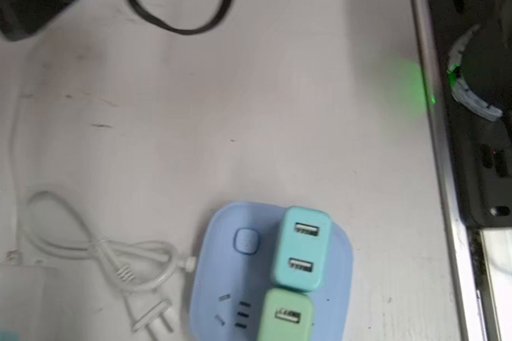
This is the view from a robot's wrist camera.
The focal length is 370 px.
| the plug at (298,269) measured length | 4.1 centimetres |
